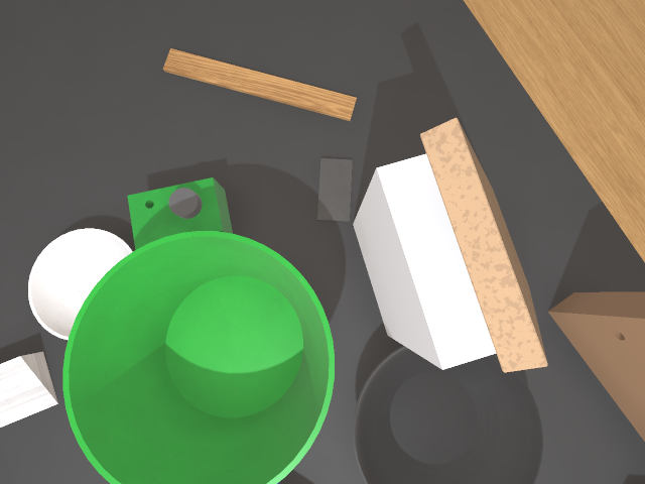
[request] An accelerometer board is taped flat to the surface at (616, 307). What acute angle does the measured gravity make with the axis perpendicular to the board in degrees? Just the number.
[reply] 90
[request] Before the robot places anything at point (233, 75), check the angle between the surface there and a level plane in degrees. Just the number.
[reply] 0
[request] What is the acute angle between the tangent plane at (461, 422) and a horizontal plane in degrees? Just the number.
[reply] 0
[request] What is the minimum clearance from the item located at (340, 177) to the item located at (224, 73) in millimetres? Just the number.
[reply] 46
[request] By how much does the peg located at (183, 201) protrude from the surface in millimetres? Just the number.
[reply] 12
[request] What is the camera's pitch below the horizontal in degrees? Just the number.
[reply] 82
